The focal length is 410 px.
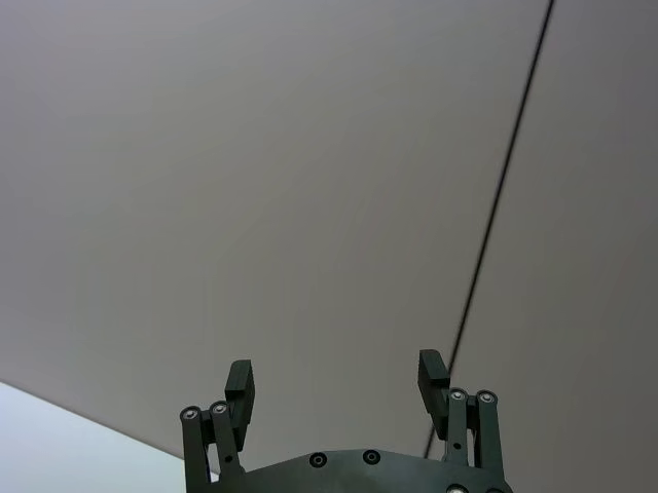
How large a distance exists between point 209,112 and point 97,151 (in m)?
0.150

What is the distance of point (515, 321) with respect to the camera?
0.344 m

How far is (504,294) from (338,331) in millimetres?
154

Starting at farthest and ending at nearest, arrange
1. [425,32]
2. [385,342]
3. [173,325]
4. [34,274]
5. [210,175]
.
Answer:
[34,274] → [173,325] → [210,175] → [385,342] → [425,32]

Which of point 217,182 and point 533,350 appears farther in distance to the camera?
point 217,182

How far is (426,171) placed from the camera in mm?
351

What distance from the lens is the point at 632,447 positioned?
1.075 ft

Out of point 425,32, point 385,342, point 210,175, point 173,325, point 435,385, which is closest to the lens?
point 435,385

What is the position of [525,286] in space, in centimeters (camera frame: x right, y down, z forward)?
(16.7, 3.3, 33.9)

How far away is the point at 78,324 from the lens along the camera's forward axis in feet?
1.611

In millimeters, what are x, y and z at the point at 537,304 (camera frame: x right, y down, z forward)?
(176, 48, 337)

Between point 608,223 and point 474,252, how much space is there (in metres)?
0.102

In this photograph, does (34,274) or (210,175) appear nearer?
(210,175)

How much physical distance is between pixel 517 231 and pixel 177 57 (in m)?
0.366

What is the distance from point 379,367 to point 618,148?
0.879ft

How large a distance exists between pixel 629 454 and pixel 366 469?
34.8cm

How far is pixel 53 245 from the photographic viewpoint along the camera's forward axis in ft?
1.594

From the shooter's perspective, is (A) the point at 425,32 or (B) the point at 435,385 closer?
(B) the point at 435,385

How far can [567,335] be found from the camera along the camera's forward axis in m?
0.333

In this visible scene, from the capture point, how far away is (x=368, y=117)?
35.8 centimetres

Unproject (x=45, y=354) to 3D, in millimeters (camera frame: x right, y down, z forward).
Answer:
(-359, 138, 512)

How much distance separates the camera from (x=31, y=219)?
490mm

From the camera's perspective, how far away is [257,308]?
1.366ft
